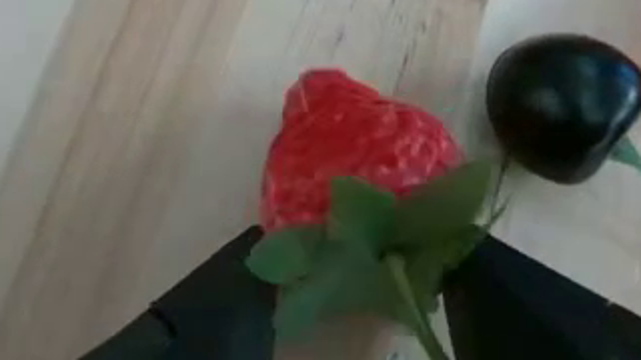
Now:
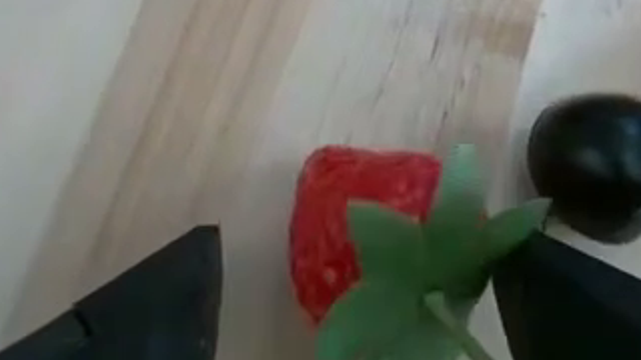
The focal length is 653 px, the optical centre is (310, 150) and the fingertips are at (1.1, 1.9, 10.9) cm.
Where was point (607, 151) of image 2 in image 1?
[564, 91]
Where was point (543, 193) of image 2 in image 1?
[500, 132]
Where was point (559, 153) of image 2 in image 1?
[517, 94]
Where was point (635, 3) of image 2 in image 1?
out of view
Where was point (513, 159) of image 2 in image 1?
[473, 99]
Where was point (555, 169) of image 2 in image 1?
[512, 109]
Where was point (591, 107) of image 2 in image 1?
[550, 49]
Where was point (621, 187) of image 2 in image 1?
[576, 126]
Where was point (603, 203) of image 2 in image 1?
[559, 144]
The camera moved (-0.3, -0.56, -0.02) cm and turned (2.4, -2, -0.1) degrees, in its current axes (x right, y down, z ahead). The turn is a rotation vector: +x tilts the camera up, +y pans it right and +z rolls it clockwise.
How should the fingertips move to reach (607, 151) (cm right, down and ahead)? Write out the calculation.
Match in image 1: (564, 91)
Lens distortion: small
Corrected for the turn = (564, 91) rotated by (-2.4, 2, 0.1) degrees = (590, 118)
Disparity in y = 118 − 151 = -33 px
Pixels from centre = 118 − 150 = -32 px
Depth = (focal length × move down − pixels from centre × move ahead) / disparity = (653 × (-0.56) − (-32) × (-0.02)) / (-33) = (-365.68 − 0.64) / (-33) = -366.32 / (-33) = 11.1 cm
Right of the camera = (x − centre x) × depth / focal length = (607 − 310) × 11.1 / 653 = 5.0 cm
Down from the camera = (y − centre y) × depth / focal length = (151 − 150) × 11.1 / 653 = 0.0 cm
Offset = (right, down, depth) − fingertips = (5.0, 0.0, 11.1) − (1.1, 1.9, 10.9) = (3.9, -1.9, 0.2) cm
If I closed now, would that point be between the fingertips? maybe
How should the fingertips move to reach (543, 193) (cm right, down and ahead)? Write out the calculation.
Match in image 1: (500, 132)
Lens distortion: small
Corrected for the turn = (500, 132) rotated by (-2.4, 2, 0.1) degrees = (525, 160)
Disparity in y = 160 − 193 = -33 px
Pixels from centre = 160 − 150 = 10 px
Depth = (focal length × move down − pixels from centre × move ahead) / disparity = (653 × (-0.56) − 10 × (-0.02)) / (-33) = (-365.68 − (-0.2)) / (-33) = -365.48 / (-33) = 11.1 cm
Right of the camera = (x − centre x) × depth / focal length = (543 − 310) × 11.1 / 653 = 4.0 cm
Down from the camera = (y − centre y) × depth / focal length = (193 − 150) × 11.1 / 653 = 0.7 cm
Offset = (right, down, depth) − fingertips = (4.0, 0.7, 11.1) − (1.1, 1.9, 10.9) = (2.9, -1.2, 0.2) cm
If I closed now, would that point be between the fingertips? maybe
